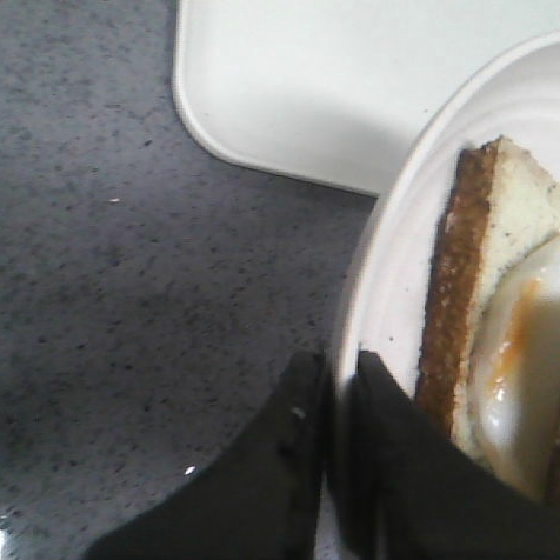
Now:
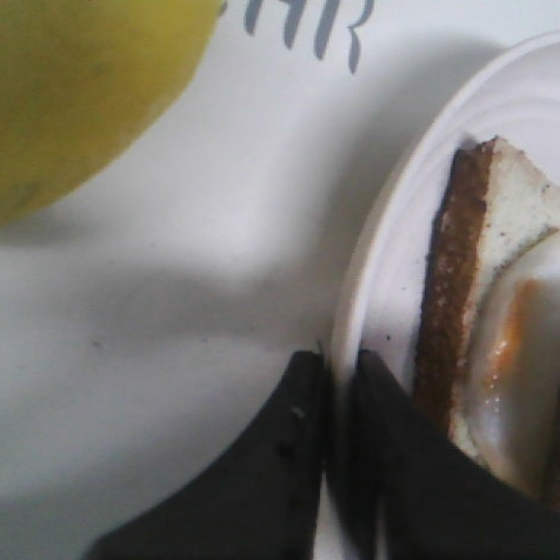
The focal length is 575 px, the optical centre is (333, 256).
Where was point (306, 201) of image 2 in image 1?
out of view
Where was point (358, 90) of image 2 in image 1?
out of view
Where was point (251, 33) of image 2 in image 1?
out of view
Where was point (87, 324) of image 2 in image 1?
out of view
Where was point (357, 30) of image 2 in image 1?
out of view
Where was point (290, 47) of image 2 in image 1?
out of view
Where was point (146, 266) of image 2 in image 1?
out of view
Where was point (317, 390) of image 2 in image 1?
on the gripper
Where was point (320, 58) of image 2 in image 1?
out of view
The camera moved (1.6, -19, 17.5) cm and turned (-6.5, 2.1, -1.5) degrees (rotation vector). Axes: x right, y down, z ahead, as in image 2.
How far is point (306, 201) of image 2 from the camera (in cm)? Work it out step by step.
Match in image 1: out of view, so can't triangulate
Estimated depth ≈ 14.6 cm
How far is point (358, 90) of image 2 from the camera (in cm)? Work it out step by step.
Match in image 1: out of view, so can't triangulate
Estimated depth ≈ 16.0 cm
